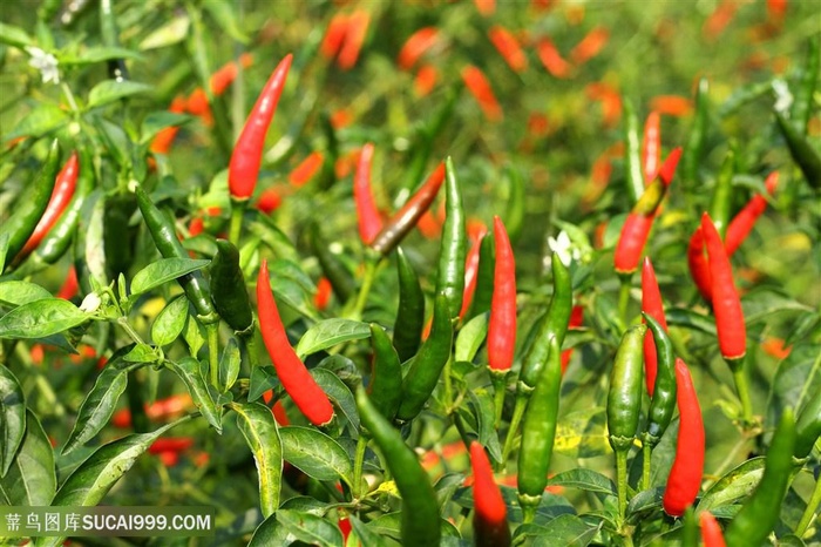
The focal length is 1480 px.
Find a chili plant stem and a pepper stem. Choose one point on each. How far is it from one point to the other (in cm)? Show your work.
Chili plant stem: pixel (359, 466), depth ≈ 49.2 cm
Pepper stem: pixel (622, 483), depth ≈ 48.3 cm
Gap in the image plane ≈ 8.6 cm
Depth gap = 49.2 − 48.3 = 0.9 cm
Total distance = √(gap in the image plane² + depth gap²) = √(8.6² + 0.9²) = 8.6 cm
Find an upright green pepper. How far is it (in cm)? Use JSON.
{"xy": [538, 433], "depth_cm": 47.7}
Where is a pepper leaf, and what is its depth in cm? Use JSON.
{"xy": [331, 335], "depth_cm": 51.5}
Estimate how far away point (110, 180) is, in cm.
61.5
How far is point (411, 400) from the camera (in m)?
0.50
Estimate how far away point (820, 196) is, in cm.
68.5
